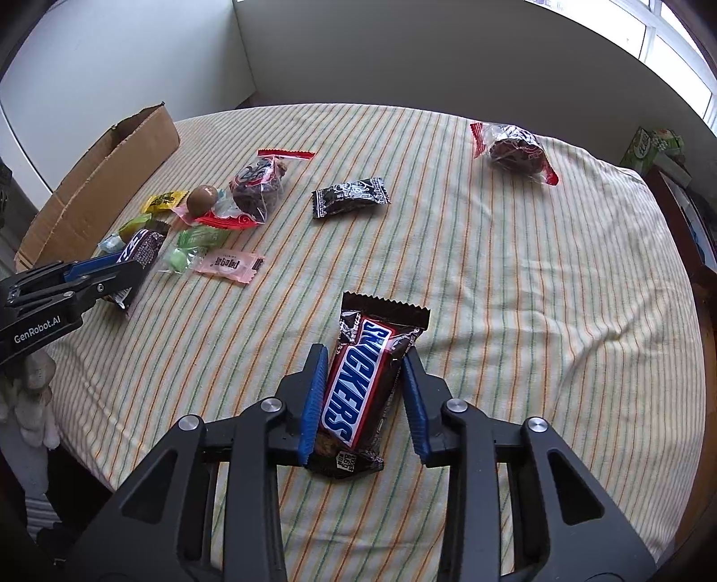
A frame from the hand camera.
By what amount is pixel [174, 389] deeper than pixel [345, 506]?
1.1 in

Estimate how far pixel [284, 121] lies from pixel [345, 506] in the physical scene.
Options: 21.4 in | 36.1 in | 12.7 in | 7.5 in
12.7 in

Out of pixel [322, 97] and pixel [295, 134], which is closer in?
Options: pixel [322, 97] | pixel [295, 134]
pixel [295, 134]

